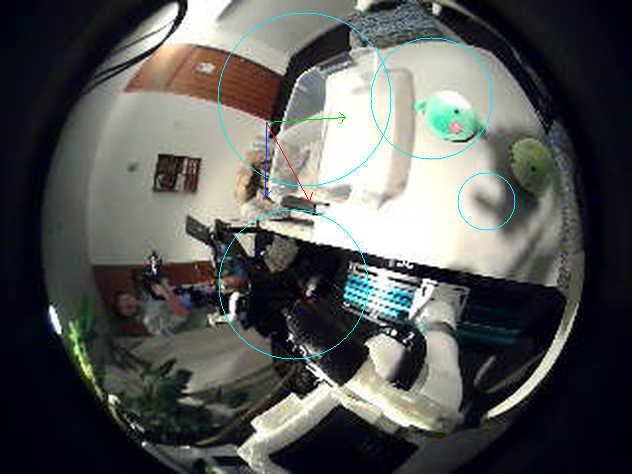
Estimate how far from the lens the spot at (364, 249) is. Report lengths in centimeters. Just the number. 41.3
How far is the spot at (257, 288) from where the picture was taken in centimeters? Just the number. 77.3
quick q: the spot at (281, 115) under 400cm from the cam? yes
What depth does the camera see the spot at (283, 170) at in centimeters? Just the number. 43.0
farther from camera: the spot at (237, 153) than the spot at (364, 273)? yes
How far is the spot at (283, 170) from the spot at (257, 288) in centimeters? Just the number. 64.6
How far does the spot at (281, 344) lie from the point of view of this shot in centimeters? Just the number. 117.9
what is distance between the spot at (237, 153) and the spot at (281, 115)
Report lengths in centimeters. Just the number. 99.6
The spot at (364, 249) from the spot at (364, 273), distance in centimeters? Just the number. 9.8
